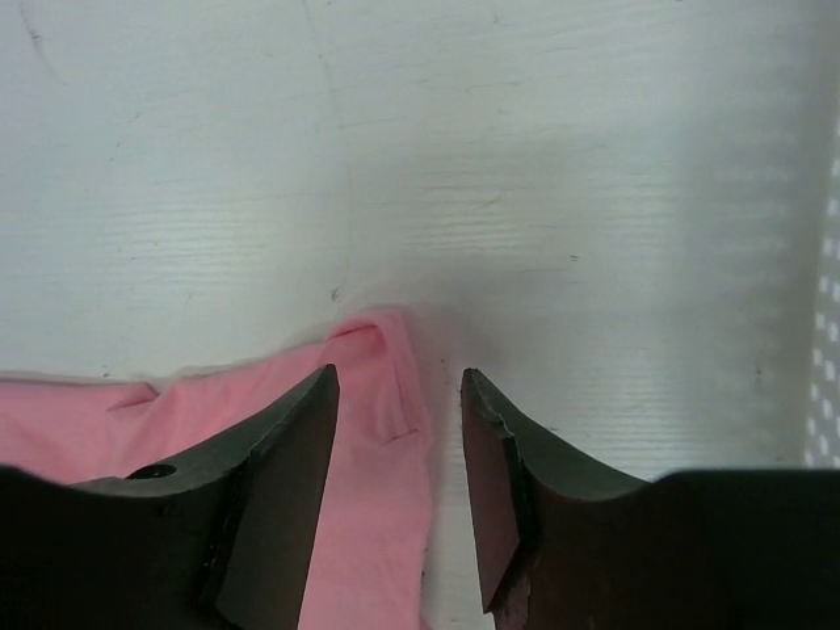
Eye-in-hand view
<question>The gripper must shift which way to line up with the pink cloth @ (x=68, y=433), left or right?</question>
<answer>Hmm, left.</answer>
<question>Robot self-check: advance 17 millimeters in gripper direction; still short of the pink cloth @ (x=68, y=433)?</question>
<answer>yes</answer>
